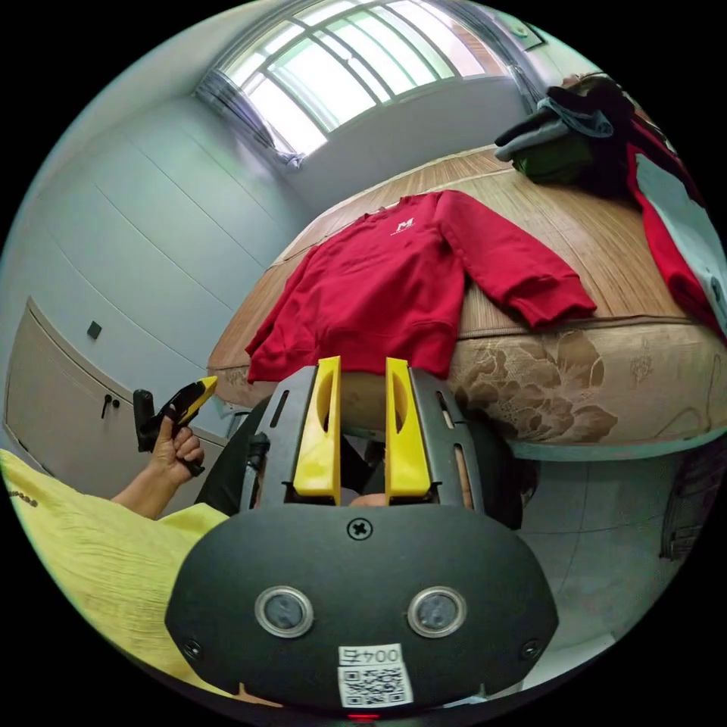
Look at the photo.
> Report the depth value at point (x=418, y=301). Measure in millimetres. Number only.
340
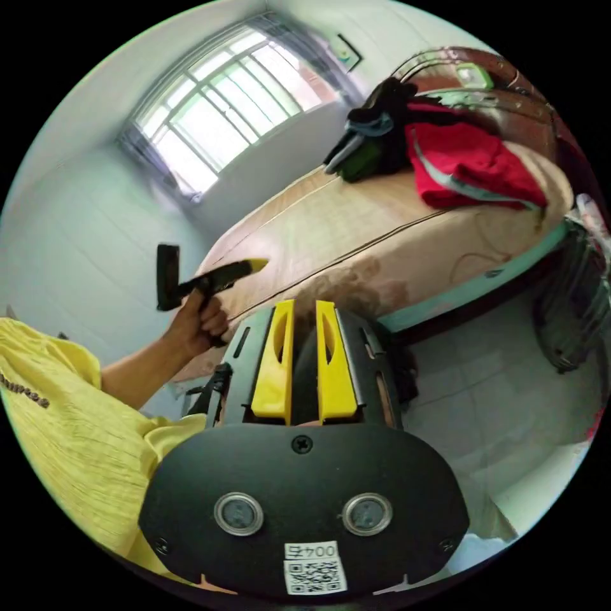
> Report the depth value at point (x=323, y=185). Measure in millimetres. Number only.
1019
